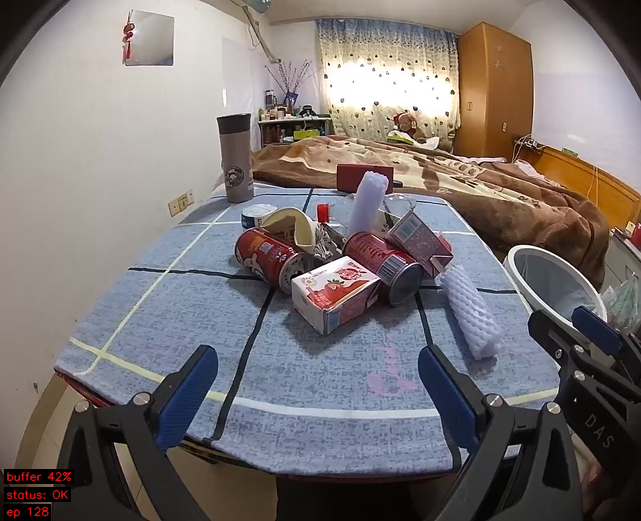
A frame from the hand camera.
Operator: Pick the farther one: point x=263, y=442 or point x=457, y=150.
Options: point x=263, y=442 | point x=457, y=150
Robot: point x=457, y=150
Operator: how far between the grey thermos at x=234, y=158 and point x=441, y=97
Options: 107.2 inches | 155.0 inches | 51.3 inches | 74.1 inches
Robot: 107.2 inches
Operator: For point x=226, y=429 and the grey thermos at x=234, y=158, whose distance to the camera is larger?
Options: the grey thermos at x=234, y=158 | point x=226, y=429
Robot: the grey thermos at x=234, y=158
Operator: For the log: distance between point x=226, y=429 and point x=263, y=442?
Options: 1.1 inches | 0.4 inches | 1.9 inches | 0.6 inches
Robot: 1.1 inches
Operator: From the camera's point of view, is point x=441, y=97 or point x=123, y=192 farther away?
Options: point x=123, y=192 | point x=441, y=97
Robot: point x=441, y=97
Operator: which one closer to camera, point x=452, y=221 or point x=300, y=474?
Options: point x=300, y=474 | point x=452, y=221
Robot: point x=300, y=474
